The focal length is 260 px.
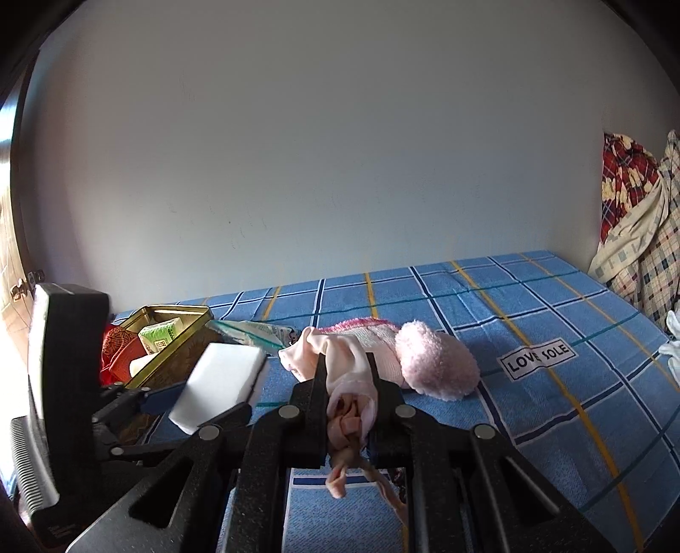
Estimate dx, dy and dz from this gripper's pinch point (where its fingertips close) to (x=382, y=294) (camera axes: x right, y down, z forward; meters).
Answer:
(0.055, -0.035, 0.247)

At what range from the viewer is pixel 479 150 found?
362 mm

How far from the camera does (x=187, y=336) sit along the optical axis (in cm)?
26.1

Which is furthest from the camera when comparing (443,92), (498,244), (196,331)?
(498,244)

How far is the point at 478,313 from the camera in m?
0.286

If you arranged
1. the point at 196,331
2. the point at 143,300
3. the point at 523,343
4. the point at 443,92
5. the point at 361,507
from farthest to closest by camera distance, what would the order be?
1. the point at 143,300
2. the point at 443,92
3. the point at 196,331
4. the point at 523,343
5. the point at 361,507

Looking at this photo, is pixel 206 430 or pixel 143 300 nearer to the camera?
pixel 206 430

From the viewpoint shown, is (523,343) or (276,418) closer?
(276,418)

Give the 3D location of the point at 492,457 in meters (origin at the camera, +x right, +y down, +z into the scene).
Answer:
(0.041, 0.045, 0.052)

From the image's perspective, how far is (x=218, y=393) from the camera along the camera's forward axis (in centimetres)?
16.9

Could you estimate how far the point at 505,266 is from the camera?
0.391 meters

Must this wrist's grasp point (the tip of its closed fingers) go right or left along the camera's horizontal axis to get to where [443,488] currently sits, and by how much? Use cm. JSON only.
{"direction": "right", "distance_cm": 2.2}

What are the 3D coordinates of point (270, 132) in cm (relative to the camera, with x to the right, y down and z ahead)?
(-11.9, -26.3, 35.8)

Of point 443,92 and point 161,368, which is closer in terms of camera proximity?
point 161,368

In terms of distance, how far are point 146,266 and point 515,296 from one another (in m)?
0.692

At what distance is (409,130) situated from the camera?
1.166ft

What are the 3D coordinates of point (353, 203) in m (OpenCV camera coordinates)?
(0.017, -0.146, 0.412)

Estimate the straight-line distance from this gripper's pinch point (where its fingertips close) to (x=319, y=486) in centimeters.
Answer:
9.3

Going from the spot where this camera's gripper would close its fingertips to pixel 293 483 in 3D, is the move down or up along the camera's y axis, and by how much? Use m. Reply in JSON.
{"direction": "down", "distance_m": 0.093}

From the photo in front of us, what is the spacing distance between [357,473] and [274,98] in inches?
19.38

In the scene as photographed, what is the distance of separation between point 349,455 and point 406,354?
5.20 inches

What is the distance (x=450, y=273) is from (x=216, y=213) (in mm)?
418

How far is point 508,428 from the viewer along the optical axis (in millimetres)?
145

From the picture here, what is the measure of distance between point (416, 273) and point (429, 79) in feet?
1.124

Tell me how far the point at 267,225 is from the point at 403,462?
426 mm

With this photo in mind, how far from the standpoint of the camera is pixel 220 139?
35.7 centimetres

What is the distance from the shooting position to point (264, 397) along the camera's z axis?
0.226m
